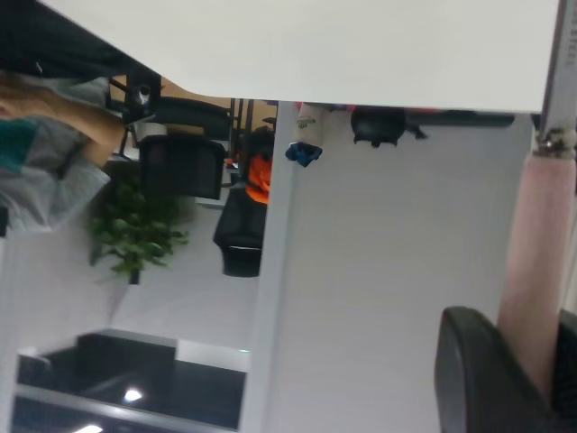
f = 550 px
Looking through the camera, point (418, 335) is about 148 cm away.
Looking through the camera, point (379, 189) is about 156 cm away.
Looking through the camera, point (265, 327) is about 164 cm away.
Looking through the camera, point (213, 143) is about 341 cm away.
